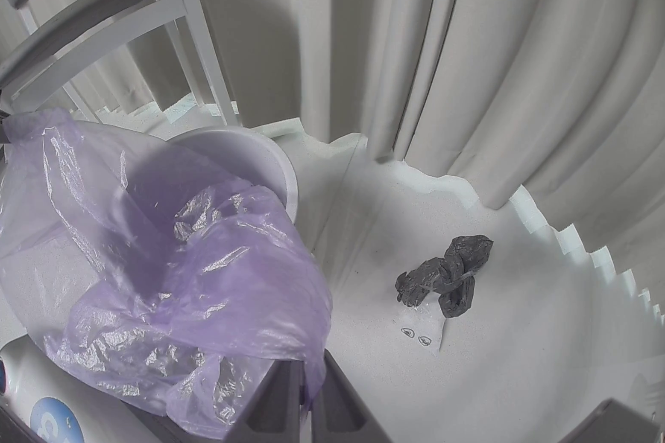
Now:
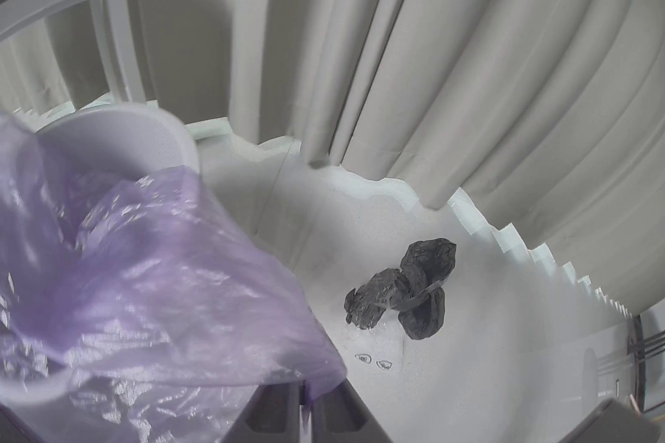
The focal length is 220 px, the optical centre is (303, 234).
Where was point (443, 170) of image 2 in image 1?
[500, 169]
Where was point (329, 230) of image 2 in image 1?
[390, 220]
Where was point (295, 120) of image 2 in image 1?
[362, 118]
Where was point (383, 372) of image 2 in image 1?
[423, 347]
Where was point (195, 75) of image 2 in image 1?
[271, 81]
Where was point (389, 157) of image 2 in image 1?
[449, 156]
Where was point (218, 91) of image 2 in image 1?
[290, 95]
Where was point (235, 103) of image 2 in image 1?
[306, 107]
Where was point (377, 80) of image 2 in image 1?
[434, 85]
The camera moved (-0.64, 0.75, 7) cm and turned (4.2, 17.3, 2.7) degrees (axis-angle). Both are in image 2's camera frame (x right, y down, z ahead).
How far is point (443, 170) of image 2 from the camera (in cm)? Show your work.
In image 1: (500, 169)
Lens distortion: too large to triangulate
Estimated depth ≈ 38.1 cm
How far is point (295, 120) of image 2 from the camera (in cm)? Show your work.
In image 1: (362, 118)
Lens distortion: too large to triangulate
Estimated depth ≈ 44.8 cm
